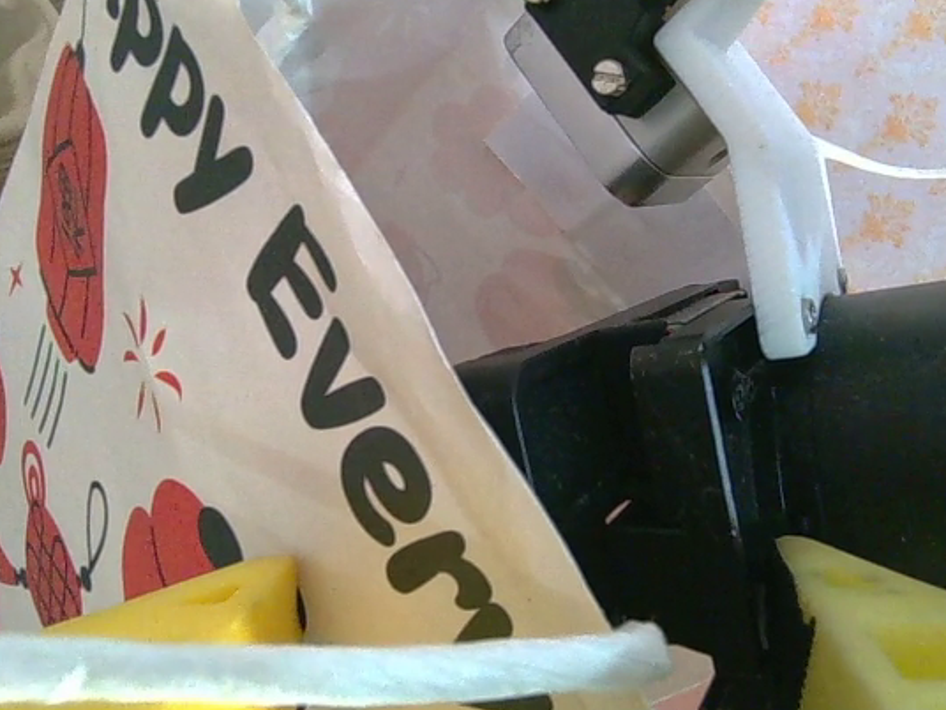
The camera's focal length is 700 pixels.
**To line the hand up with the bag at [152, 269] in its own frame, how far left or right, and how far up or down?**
left 2.5 inches; up 1.2 inches

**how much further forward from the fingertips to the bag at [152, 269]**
approximately 1.4 inches

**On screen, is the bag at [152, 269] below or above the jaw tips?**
above

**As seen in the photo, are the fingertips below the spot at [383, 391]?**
yes

